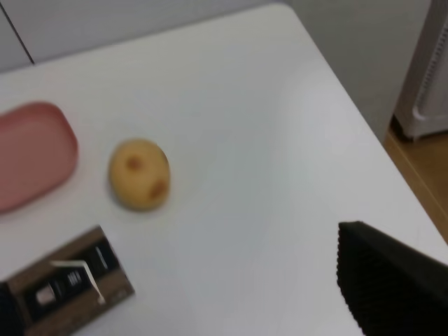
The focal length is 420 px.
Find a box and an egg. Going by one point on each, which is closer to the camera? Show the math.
Box: at (66, 287), depth: about 34.2 cm
Egg: at (138, 174), depth: about 38.9 cm
Comparison: 34.2 < 38.9
Answer: box
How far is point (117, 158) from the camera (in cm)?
40.0
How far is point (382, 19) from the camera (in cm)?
69.3
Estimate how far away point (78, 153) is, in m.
0.456
